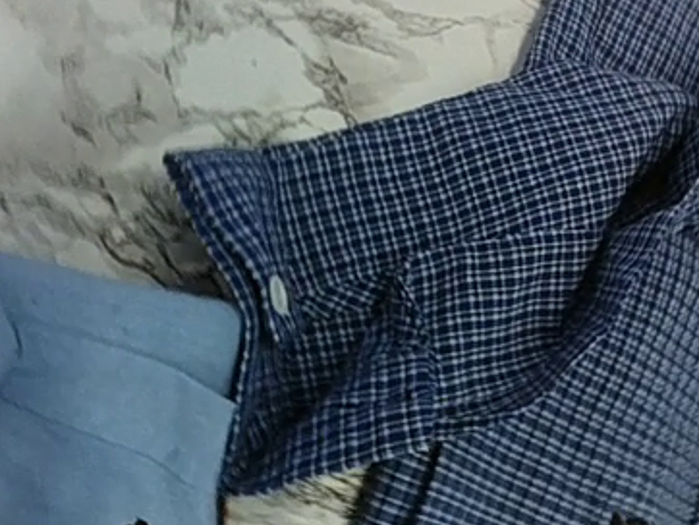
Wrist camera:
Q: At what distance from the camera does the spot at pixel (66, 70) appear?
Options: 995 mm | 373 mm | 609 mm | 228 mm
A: 228 mm
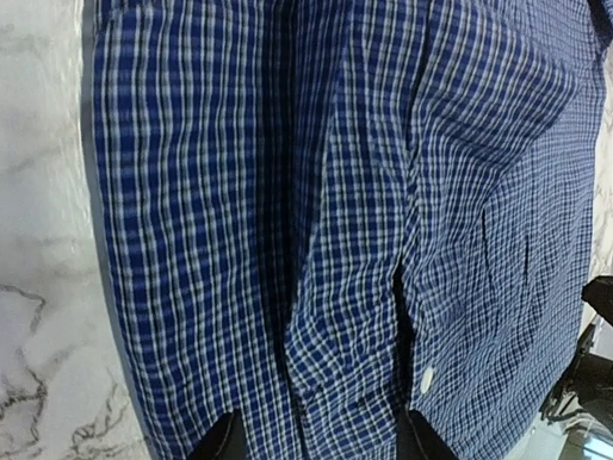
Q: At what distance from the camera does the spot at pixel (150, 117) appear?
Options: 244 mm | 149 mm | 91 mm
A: 91 mm
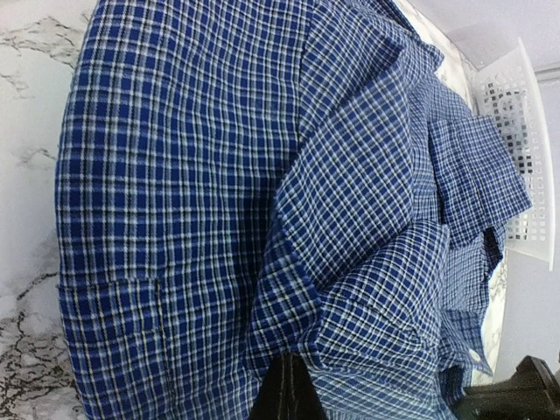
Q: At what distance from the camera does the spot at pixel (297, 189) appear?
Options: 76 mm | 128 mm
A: 128 mm
